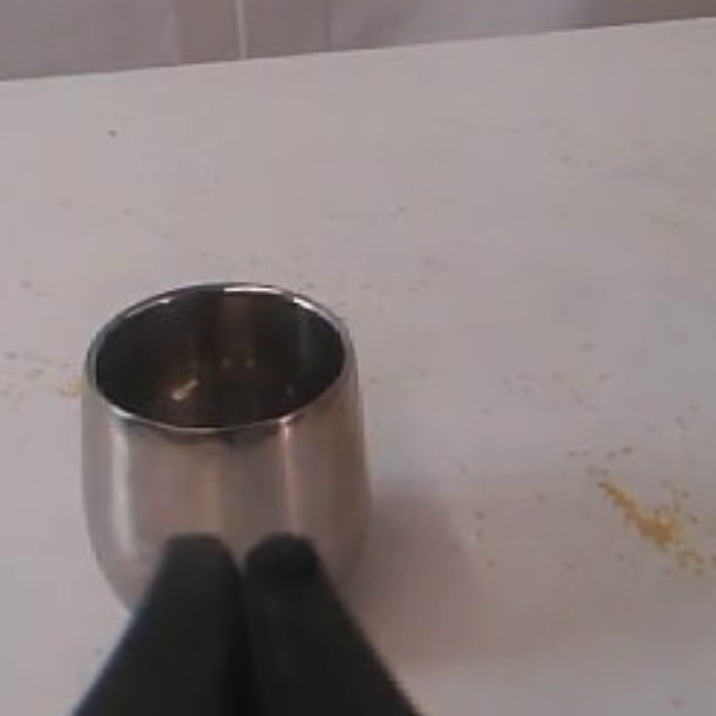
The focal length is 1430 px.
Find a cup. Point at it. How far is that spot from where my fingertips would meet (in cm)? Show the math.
Where the fingertips would meet: at (239, 640), depth ≈ 12.0 cm
Cup: at (219, 388), depth ≈ 38.6 cm
Ahead = object depth − fingertip depth = 38.6 − 12.0 = 26.6 cm
Right of the fingertips ≈ -0.2 cm
Down from the fingertips ≈ 0.3 cm
Distance = √(ahead² + right² + down²) = √(26.6² + (-0.2)² + 0.3²) = 26.6 cm
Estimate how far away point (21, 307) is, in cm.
52.8
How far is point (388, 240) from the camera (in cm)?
55.3
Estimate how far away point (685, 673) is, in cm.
35.2
